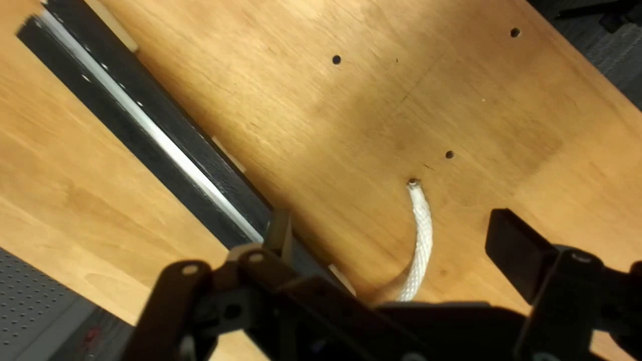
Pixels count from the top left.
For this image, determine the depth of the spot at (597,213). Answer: 41.7 cm
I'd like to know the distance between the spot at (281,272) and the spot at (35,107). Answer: 44.4 cm
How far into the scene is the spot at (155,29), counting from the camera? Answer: 37.4 cm
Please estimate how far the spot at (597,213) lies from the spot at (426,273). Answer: 20.2 cm
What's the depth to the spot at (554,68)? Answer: 36.6 cm
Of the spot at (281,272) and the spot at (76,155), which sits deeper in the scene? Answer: the spot at (76,155)
